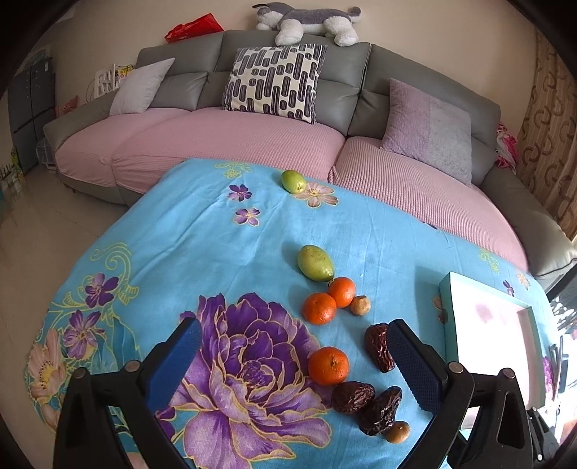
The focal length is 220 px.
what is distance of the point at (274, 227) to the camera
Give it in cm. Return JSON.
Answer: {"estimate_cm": 32.0}
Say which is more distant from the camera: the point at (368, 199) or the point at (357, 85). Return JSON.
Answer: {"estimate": "point at (357, 85)"}
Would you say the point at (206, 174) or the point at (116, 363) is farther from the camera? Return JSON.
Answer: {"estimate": "point at (206, 174)"}
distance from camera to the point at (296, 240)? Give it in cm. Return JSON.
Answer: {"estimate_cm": 31.0}
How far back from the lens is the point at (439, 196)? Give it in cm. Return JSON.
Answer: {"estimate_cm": 50.2}
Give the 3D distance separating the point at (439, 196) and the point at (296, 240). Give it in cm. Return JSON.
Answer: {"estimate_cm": 46.7}
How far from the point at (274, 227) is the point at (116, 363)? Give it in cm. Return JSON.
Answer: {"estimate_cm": 27.3}
